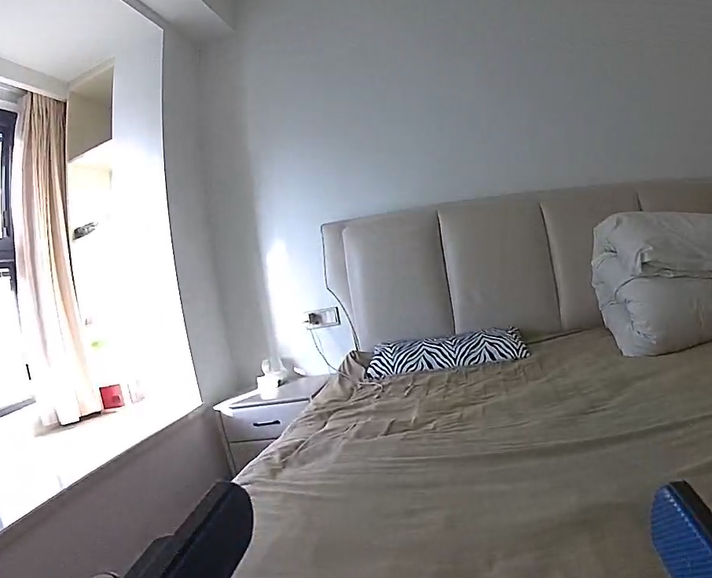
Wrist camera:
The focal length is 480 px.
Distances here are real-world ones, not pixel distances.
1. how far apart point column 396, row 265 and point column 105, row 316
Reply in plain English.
My estimate is 1.49 m.
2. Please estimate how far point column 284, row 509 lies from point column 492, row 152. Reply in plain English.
1.86 m
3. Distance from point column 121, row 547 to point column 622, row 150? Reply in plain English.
Approximately 2.65 m.
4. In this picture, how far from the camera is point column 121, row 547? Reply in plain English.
It's roughly 1.31 m from the lens.
